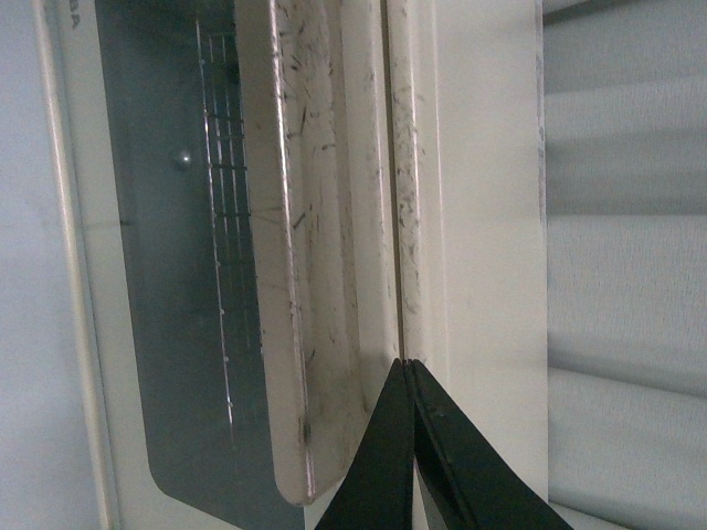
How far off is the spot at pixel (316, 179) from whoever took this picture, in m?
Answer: Close to 0.095 meters.
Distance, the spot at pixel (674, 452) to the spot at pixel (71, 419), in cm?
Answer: Just about 33.6 centimeters.
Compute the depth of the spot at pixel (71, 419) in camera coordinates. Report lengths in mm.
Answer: Around 232 millimeters.
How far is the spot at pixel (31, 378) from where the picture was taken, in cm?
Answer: I'd say 21.8 centimeters.
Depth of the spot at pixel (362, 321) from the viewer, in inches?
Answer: I'd estimate 4.2 inches.
